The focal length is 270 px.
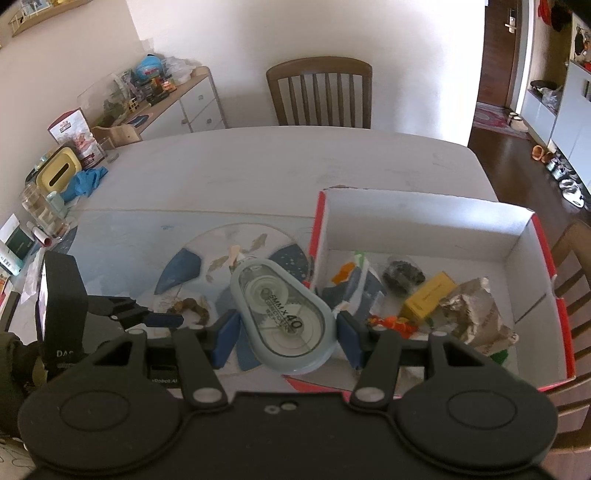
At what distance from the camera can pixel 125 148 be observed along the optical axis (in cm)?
78.0

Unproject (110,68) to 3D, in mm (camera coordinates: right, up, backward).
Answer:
(-846, 866, -874)

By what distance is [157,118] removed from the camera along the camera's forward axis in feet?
2.835

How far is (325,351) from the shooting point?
0.124 metres

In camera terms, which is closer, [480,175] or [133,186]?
[480,175]

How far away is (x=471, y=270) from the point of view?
33.0cm

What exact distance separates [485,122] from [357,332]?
2796 mm

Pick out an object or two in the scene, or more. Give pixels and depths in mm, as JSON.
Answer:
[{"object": "red box", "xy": [517, 236], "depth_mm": 278}, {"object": "correction tape", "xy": [282, 318], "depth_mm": 141}]

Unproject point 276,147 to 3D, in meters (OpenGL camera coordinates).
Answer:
(-0.031, 0.235, -0.586)

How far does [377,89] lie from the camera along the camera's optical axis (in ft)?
3.501

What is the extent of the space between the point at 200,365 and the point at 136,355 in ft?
0.071

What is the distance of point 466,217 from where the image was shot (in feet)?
0.943

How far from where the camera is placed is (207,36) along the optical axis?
968 mm

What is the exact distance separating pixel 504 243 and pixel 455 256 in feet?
0.257

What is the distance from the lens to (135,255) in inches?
18.04

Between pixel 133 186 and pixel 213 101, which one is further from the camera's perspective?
pixel 213 101

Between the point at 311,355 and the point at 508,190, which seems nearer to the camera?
the point at 311,355

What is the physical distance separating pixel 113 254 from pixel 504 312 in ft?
2.221
